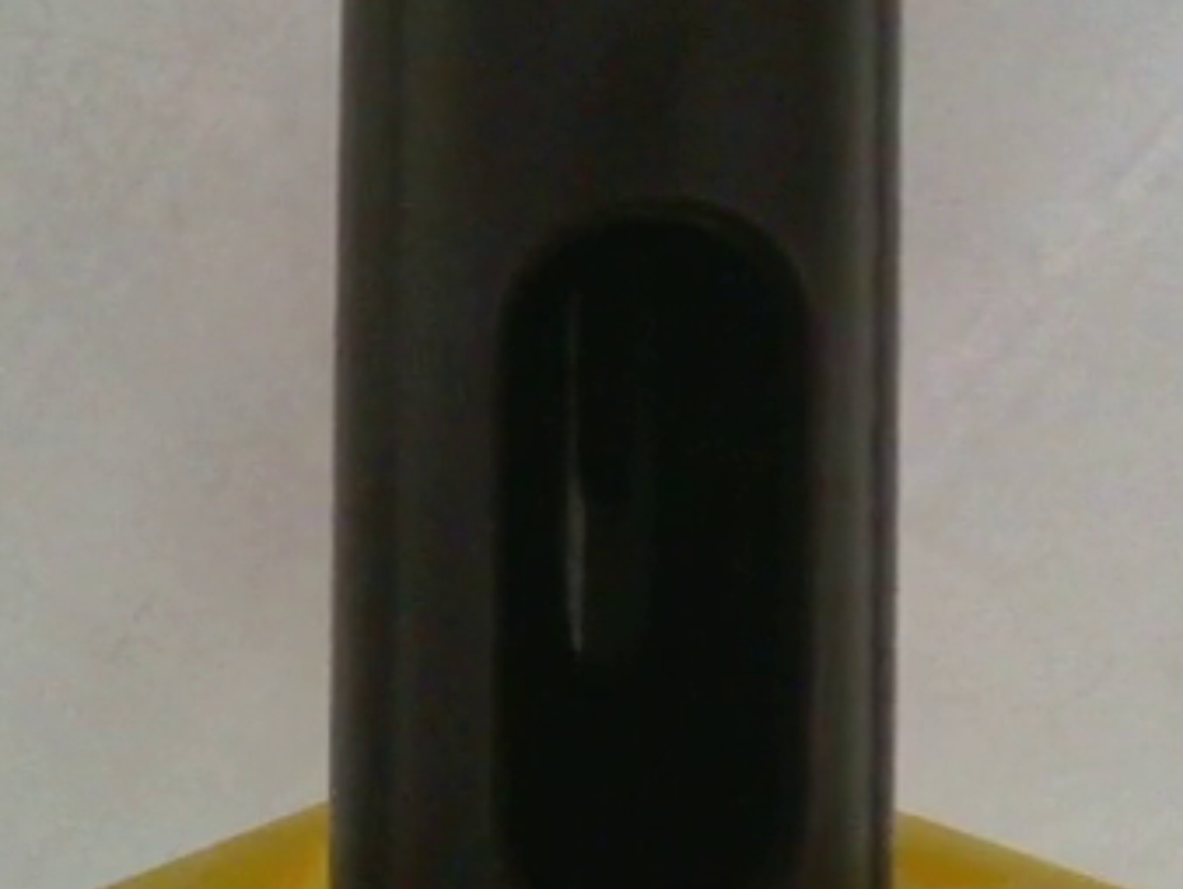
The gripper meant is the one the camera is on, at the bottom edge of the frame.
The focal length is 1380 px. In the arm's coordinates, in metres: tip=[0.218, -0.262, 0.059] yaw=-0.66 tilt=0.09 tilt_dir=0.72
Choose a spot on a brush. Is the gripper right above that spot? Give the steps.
Brush: pixel (617, 225)
Where the gripper would land: (595, 579)
Gap right in the image: about 0.001 m
Gap up in the image: about 0.051 m
Image right, in the arm's axes = (cos(yaw), sin(yaw)) = (cos(-0.66), sin(-0.66)) = (0.790, -0.613)
Image up, in the arm's axes = (-sin(yaw), cos(yaw)) = (0.613, 0.790)
Move = gap right * image right + gap up * image up = 0.001 * (0.790, -0.613) + 0.051 * (0.613, 0.790) = (0.032, 0.040) m
Goal = tip + move = (0.218, -0.262) + (0.032, 0.040) = (0.250, -0.222) m
Distance to move = sqrt(0.032^2 + 0.040^2) = 0.051 m
Lined up (within 0.02 m)? 0.051 >= 0.02, so no
